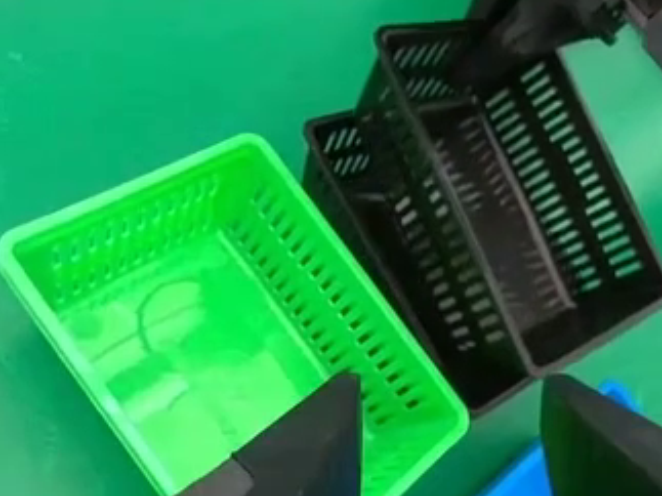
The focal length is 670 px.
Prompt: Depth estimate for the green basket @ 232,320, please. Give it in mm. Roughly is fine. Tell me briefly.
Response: I'd say 306 mm.

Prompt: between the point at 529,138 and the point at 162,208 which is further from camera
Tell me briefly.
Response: The more distant is the point at 529,138.

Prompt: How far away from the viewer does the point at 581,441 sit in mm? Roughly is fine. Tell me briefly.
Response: The point at 581,441 sits about 84 mm away.

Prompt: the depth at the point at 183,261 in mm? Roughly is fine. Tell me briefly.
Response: It's roughly 309 mm from the lens.

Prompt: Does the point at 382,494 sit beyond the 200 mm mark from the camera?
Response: yes

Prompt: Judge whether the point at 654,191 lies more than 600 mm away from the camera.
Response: no

